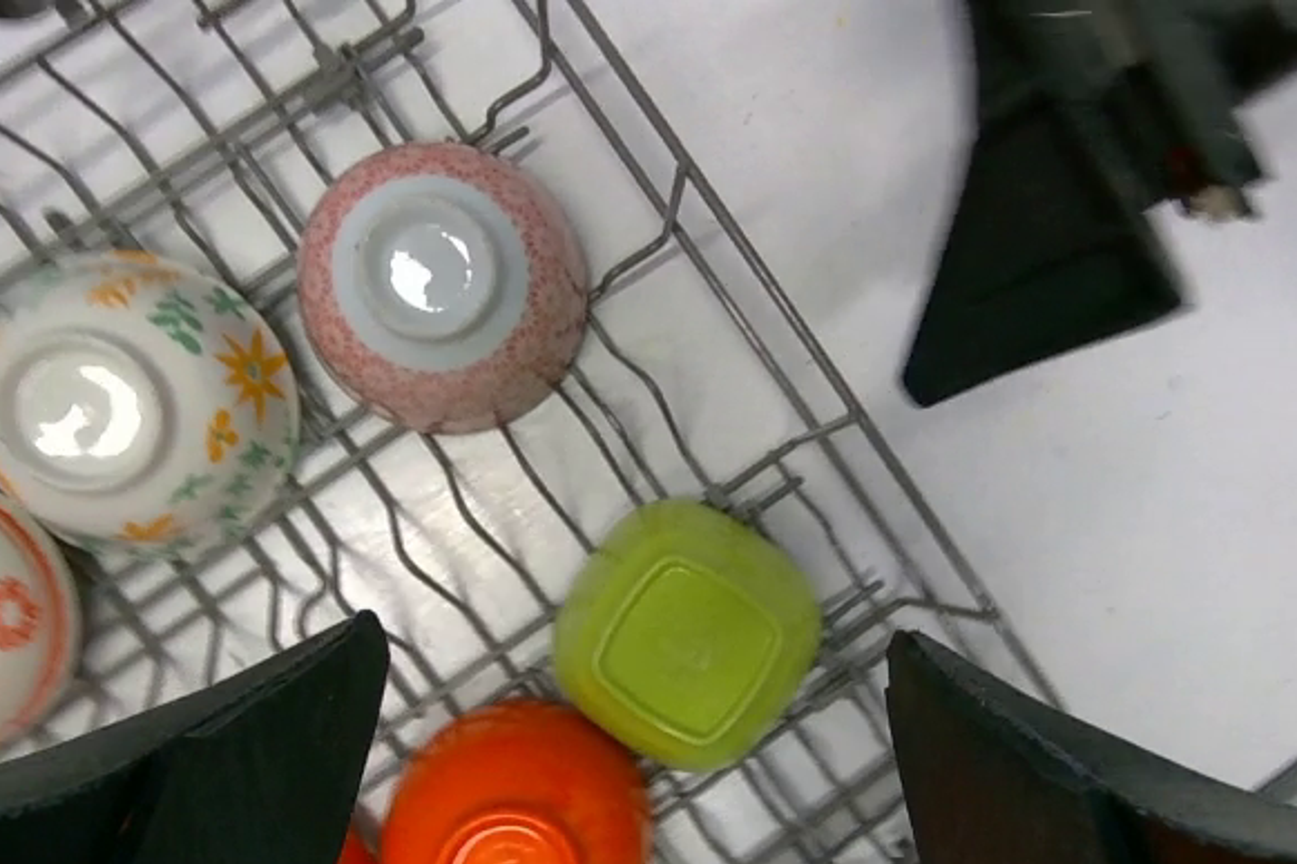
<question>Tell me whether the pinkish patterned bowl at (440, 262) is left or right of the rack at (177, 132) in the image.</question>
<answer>right</answer>
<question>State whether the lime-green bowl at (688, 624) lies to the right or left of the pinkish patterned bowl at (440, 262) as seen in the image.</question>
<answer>right</answer>
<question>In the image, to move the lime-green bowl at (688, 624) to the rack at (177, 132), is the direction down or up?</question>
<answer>up</answer>
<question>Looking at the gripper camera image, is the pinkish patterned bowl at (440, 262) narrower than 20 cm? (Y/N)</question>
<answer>Y</answer>
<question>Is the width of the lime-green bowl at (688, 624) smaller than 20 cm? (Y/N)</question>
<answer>Y</answer>
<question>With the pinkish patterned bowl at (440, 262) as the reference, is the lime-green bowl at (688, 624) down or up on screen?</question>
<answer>down</answer>
